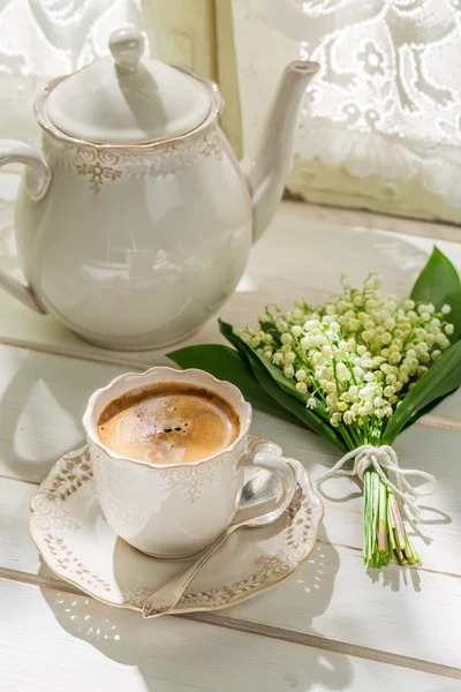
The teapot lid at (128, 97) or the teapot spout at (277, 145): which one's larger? teapot spout
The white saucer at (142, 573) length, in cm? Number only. 14
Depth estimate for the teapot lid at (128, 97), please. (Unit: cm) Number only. 79
